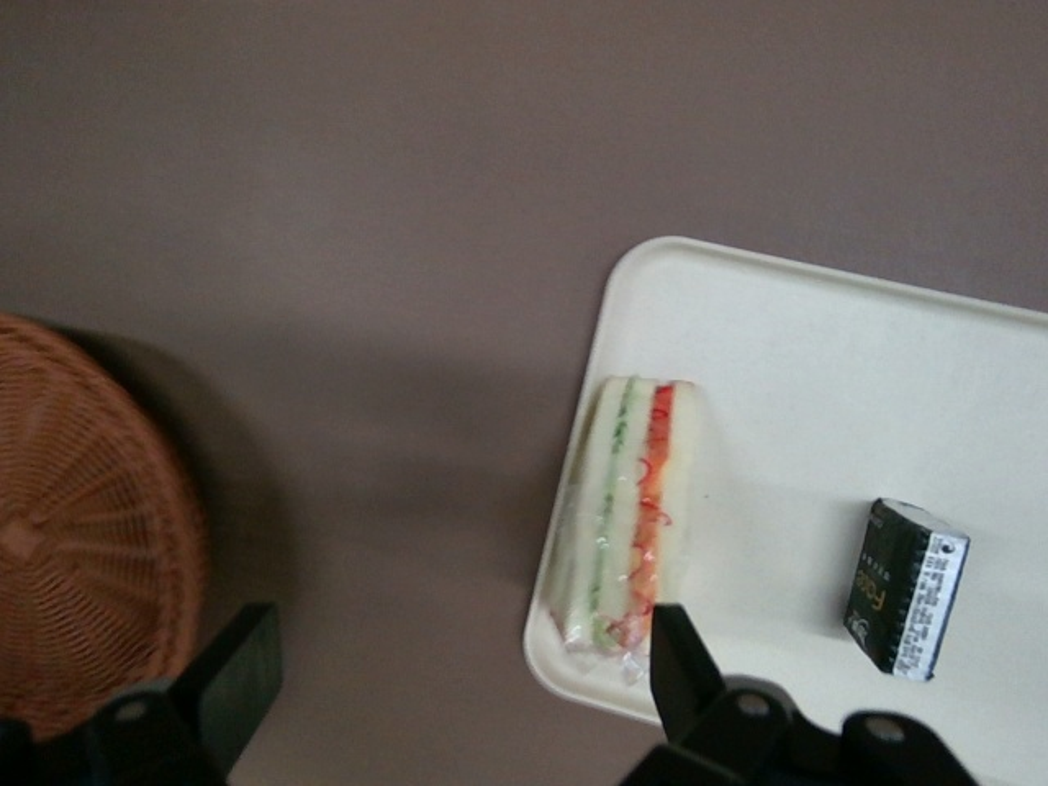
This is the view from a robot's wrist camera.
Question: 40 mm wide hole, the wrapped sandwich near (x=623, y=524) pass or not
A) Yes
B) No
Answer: B)

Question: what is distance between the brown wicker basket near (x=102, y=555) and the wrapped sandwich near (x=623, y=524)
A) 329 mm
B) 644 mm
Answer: A)

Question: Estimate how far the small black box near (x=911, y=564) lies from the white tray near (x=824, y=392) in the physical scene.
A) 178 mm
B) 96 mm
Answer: B)

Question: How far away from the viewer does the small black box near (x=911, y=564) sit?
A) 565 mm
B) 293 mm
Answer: B)

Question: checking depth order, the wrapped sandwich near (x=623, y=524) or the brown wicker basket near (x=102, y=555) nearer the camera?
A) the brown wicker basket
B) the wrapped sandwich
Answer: B)

